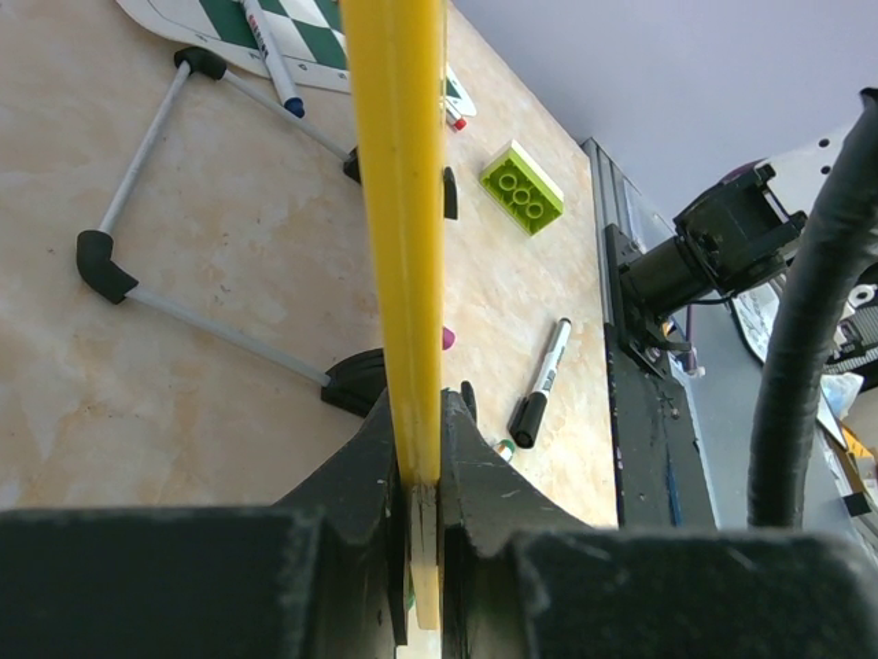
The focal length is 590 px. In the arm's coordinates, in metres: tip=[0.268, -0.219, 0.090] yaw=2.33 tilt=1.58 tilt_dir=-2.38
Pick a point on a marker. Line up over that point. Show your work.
Marker: pixel (280, 72)
Going straight down, the gripper lands at: (262, 512)
Offset right in the picture ≈ -0.043 m (measured parallel to the ground, though from here the point appears right of the landing spot)
Offset up in the picture ≈ 0.234 m
Picture right, in the arm's axes = (cos(yaw), sin(yaw)) = (cos(2.33), sin(2.33)) = (-0.688, 0.725)
Picture up, in the arm's axes = (-sin(yaw), cos(yaw)) = (-0.725, -0.688)
Move = offset right · picture right + offset up · picture up = -0.043 · (-0.688, 0.725) + 0.234 · (-0.725, -0.688) = (-0.140, -0.192) m
Target = tip + move = (0.268, -0.219) + (-0.140, -0.192) = (0.128, -0.411) m
Distance to move = √((-0.140)² + (-0.192)²) = 0.238 m
Already lined up (within 0.02 m)? 0.238 ≥ 0.02, so no
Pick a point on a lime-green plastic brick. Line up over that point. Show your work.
Lime-green plastic brick: pixel (519, 184)
Going straight down, the gripper lands at: (262, 512)
Offset right in the picture ≈ 0.157 m
Offset up in the picture ≈ 0.311 m
Picture right, in the arm's axes = (cos(yaw), sin(yaw)) = (cos(2.33), sin(2.33)) = (-0.688, 0.725)
Picture up, in the arm's axes = (-sin(yaw), cos(yaw)) = (-0.725, -0.688)
Move = offset right · picture right + offset up · picture up = 0.157 · (-0.688, 0.725) + 0.311 · (-0.725, -0.688) = (-0.333, -0.100) m
Target = tip + move = (0.268, -0.219) + (-0.333, -0.100) = (-0.065, -0.319) m
Distance to move = √((-0.333)² + (-0.100)²) = 0.348 m
Already lined up (within 0.02 m)? 0.348 ≥ 0.02, so no
